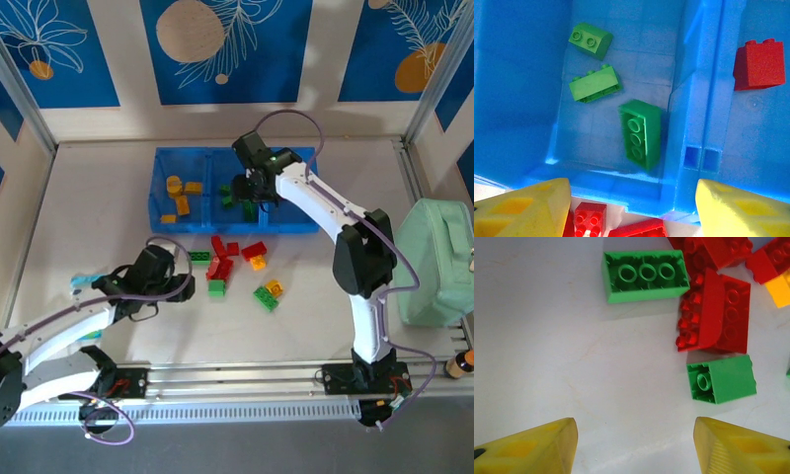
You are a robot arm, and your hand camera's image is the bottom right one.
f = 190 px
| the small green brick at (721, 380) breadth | 31 mm |
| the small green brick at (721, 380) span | 47 mm |
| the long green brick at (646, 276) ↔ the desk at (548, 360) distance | 98 mm |
